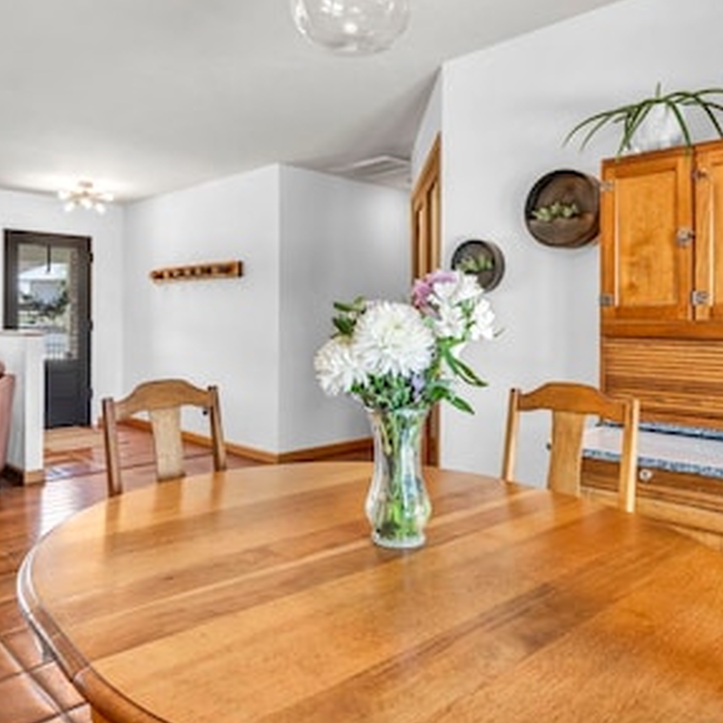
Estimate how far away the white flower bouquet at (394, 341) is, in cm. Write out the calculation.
Opposite edges: (327, 339), (493, 339)
Actual size ≈ 29.7 cm
Size in pixels = 493 - 327 = 166 px
Focal length ≈ 680 px
Distance from the camera = focal length × actual size / size in pixels = 680 × 29.7 / 166 = 121.7 cm
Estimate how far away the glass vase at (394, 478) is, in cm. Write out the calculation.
Opposite edges: (398, 408), (398, 550)
Actual size ≈ 26.5 cm
Size in pixels = 550 - 408 = 142 px
Distance from the camera = focal length × actual size / size in pixels = 680 × 26.5 / 142 = 126.9 cm
